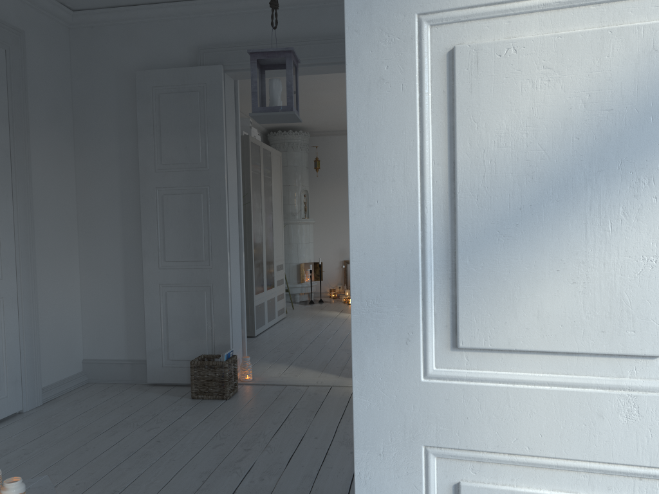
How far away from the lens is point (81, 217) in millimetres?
4415

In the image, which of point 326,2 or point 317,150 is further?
point 317,150

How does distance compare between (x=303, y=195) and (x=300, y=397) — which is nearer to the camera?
(x=300, y=397)

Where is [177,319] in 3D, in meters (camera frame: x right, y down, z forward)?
(-1.13, 0.46, 4.24)

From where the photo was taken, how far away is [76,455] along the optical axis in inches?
117

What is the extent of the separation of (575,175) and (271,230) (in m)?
5.84

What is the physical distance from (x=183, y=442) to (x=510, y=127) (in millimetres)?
2763

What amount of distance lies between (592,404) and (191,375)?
3.39 metres

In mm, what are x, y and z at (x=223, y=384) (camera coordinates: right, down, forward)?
(-746, 894, 4019)

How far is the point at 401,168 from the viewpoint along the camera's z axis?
3.13 feet

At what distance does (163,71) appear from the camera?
164 inches

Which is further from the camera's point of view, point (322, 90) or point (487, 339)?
point (322, 90)

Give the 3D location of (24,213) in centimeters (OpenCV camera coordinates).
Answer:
(-200, -29, 375)

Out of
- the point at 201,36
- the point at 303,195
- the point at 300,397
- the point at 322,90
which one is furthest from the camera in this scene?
the point at 303,195

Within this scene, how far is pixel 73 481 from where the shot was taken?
2.65 metres

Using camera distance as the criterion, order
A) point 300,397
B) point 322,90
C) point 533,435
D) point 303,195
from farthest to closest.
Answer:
point 303,195, point 322,90, point 300,397, point 533,435

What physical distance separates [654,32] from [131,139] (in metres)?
4.05

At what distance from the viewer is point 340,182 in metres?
9.70

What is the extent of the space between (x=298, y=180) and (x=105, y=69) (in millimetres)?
4982

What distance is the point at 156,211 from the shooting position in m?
4.23

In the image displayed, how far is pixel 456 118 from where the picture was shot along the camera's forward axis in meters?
0.92

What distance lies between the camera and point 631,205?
2.79 ft

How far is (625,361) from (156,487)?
2270mm
